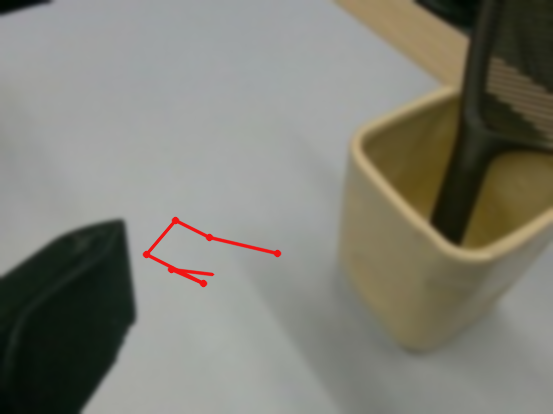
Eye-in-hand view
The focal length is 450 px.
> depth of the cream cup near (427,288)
18.2 cm
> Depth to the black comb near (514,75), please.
18.3 cm
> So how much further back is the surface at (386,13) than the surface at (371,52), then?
7.0 cm
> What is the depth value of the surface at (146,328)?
26.5 cm
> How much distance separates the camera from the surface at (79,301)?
7.0 cm
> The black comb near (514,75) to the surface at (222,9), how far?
34.4 cm
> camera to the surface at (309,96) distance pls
37.6 cm
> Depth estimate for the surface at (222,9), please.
45.6 cm
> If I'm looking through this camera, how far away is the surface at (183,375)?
24.8 cm
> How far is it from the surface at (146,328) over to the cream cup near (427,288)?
16.5 cm
